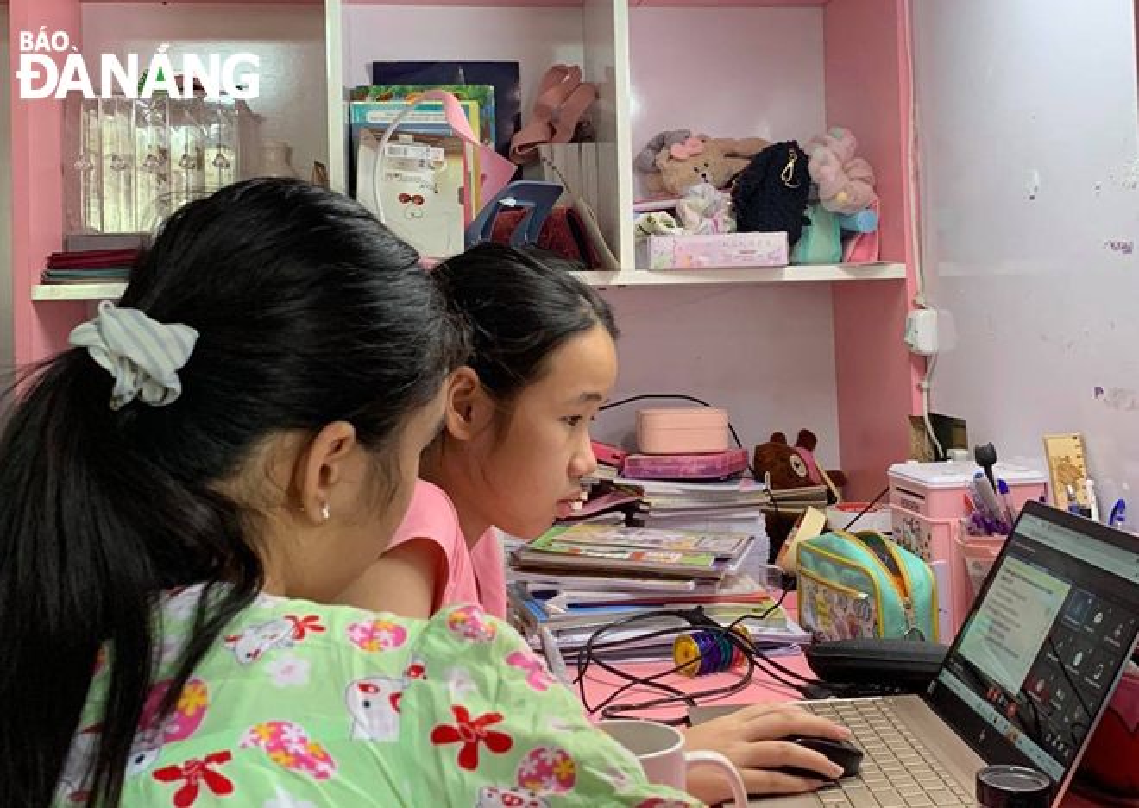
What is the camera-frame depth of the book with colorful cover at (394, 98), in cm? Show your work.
Edge pixels: (348, 116), (494, 115)
True size across the line of sight ≈ 23.2 cm
Size in the image = √((494 - 348)² + (116 - 115)²) = 146 px
Focal length ≈ 1100 px
Distance = focal length · true size / size in the image = 1100 · 23.2 / 146 = 174.8 cm
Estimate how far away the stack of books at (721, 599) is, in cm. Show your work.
Edge pixels: (512, 621), (795, 621)
True size across the line of sight ≈ 36.6 cm
Size in the image = 795 - 512 = 283 px
Distance = focal length · true size / size in the image = 1100 · 36.6 / 283 = 142.3 cm
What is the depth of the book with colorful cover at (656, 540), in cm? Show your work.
Edge pixels: (542, 535), (749, 544)
True size across the line of sight ≈ 28.4 cm
Size in the image = √((749 - 542)² + (544 - 535)²) = 207 px
Distance = focal length · true size / size in the image = 1100 · 28.4 / 207 = 150.9 cm
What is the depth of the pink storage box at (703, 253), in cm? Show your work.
Edge pixels: (637, 253), (789, 250)
True size across the line of sight ≈ 22.3 cm
Size in the image = √((789 - 637)² + (253 - 250)²) = 152 px
Distance = focal length · true size / size in the image = 1100 · 22.3 / 152 = 161.4 cm
